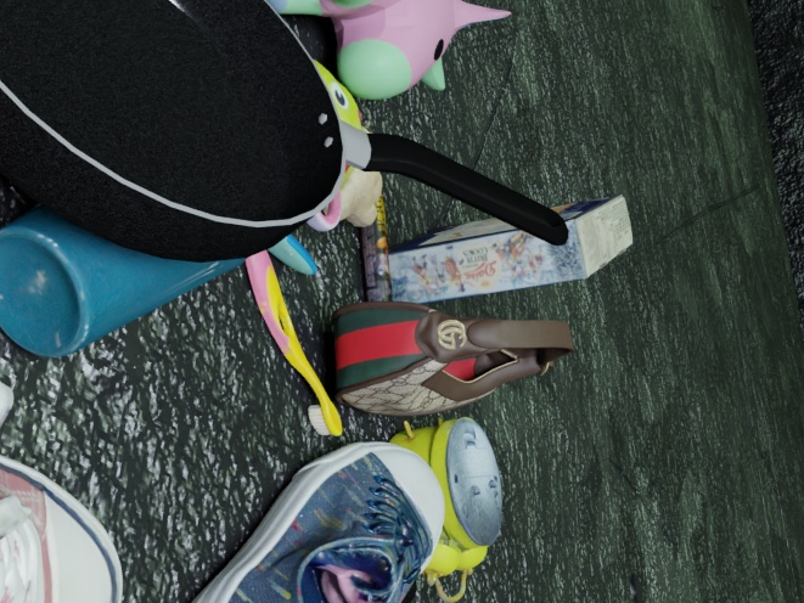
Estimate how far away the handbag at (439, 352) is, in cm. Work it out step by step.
Edges: (333, 349), (572, 349)
Physical size across the view ≈ 14.7 cm
Size in pixels = 572 - 333 = 239 px
Focal length ≈ 1120 px
Distance from the camera = focal length * physical size / size in pixels = 1120 * 14.7 / 239 = 68.9 cm
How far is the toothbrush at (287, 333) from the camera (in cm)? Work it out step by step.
Edges: (252, 254), (332, 436)
Physical size across the view ≈ 11.6 cm
Size in pixels = sqrt((332 - 252)^2 + (436 - 254)^2) = 199 px
Distance from the camera = focal length * physical size / size in pixels = 1120 * 11.6 / 199 = 65.3 cm
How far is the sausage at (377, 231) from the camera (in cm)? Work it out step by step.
Edges: (376, 174), (385, 301)
Physical size across the view ≈ 8.8 cm
Size in pixels = sqrt((385 - 376)^2 + (301 - 174)^2) = 127 px
Distance from the camera = focal length * physical size / size in pixels = 1120 * 8.8 / 127 = 77.6 cm
